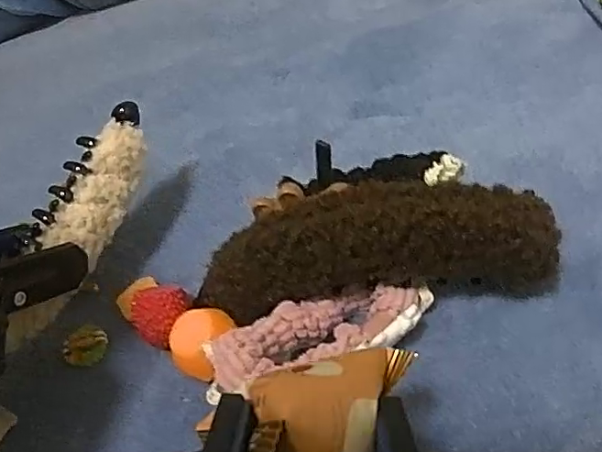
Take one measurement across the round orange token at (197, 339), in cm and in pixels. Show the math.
Actual size ≈ 2.5 cm
Edge pixels: (183, 372), (211, 308)
Size in pixels = √((211 - 183)² + (372 - 308)²) = 70 px
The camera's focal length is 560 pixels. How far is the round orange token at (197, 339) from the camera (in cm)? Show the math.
Distance from the camera = focal length · actual size / size in pixels = 560 · 2.5 / 70 = 20.0 cm
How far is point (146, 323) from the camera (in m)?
0.21
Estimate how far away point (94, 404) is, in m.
0.20
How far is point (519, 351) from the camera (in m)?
0.17
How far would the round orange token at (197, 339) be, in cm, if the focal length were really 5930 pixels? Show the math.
Distance from the camera = focal length · actual size / size in pixels = 5930 · 2.5 / 70 = 211.8 cm
